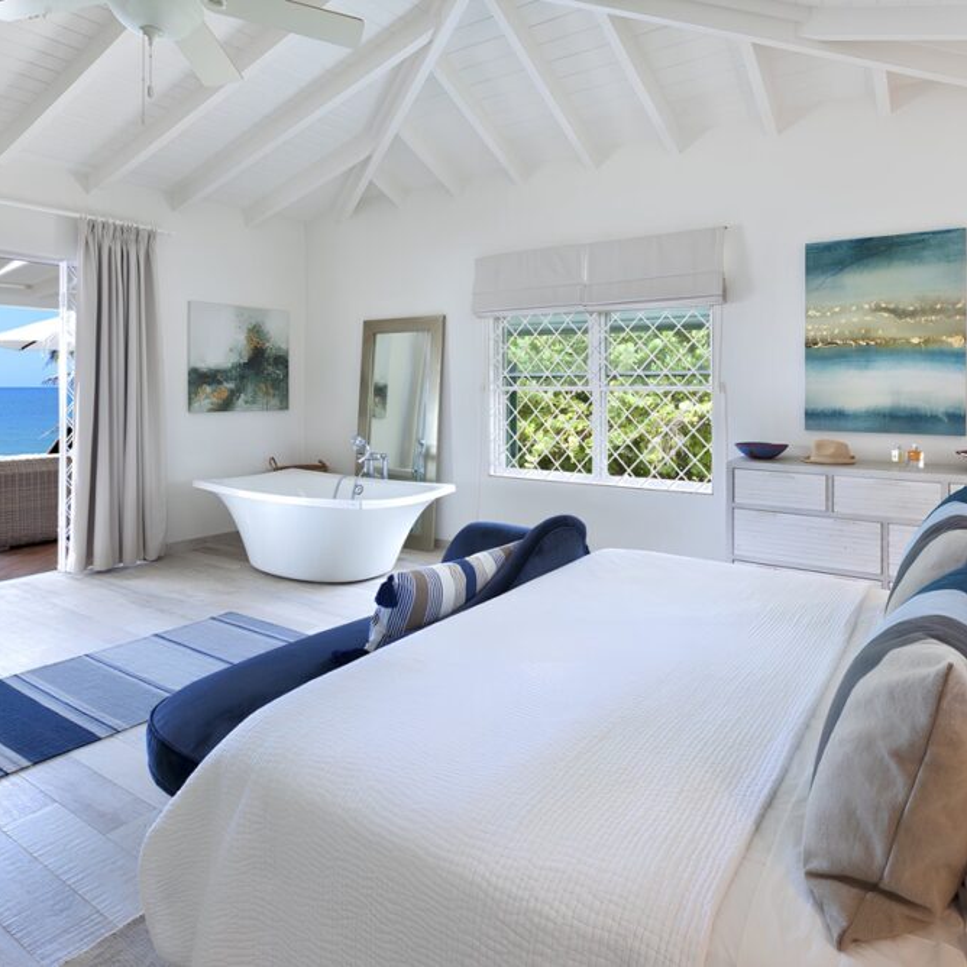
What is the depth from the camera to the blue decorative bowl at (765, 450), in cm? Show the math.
Edges: (735, 447), (788, 447)
True span across the line of sight ≈ 27.9 cm
Span in pixels = 788 - 735 = 53 px
Focal length ≈ 760 px
Distance from the camera = focal length · true span / span in pixels = 760 · 27.9 / 53 = 400.1 cm
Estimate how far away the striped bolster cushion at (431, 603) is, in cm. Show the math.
Edges: (372, 615), (515, 550)
True span across the line of sight ≈ 41.2 cm
Span in pixels = √((515 - 372)² + (615 - 550)²) = 157 px
Distance from the camera = focal length · true span / span in pixels = 760 · 41.2 / 157 = 199.4 cm
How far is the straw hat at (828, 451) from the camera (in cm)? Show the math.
Edges: (808, 455), (855, 458)
True span across the line of sight ≈ 24.4 cm
Span in pixels = √((855 - 808)² + (458 - 455)²) = 47 px
Distance from the camera = focal length · true span / span in pixels = 760 · 24.4 / 47 = 394.6 cm
